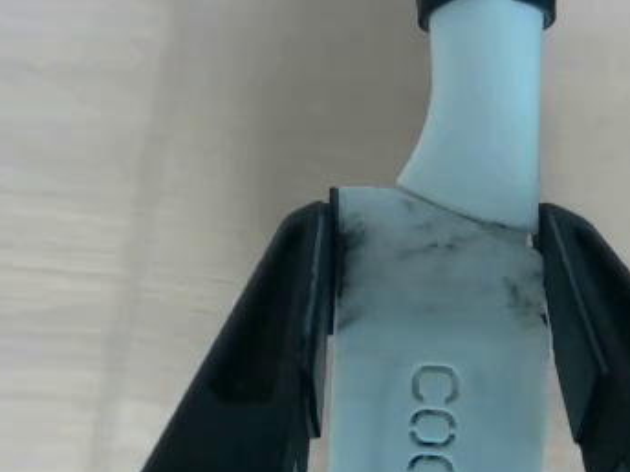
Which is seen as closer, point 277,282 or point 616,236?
point 277,282

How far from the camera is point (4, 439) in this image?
22.2 cm

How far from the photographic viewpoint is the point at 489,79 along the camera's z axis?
12.0 centimetres

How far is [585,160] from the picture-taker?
0.220 m

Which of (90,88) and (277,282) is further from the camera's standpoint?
(90,88)

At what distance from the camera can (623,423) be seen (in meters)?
0.076

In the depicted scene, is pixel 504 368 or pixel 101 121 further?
pixel 101 121

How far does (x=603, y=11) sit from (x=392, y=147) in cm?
10.4

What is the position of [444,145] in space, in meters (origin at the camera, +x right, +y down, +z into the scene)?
(0.027, -0.019, 0.123)

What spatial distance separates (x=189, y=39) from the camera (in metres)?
0.249

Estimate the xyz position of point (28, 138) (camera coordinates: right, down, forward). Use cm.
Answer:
(-10.9, -3.8, 24.7)

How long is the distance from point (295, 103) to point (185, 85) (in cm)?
4.4

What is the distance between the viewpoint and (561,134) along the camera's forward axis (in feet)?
0.732

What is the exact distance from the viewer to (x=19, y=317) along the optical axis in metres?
0.231

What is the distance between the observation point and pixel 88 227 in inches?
9.29

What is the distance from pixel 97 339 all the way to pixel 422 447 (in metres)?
0.145

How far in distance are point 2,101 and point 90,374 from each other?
0.113 meters

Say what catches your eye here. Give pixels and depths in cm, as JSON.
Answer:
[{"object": "knife", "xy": [484, 112], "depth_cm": 12.1}]
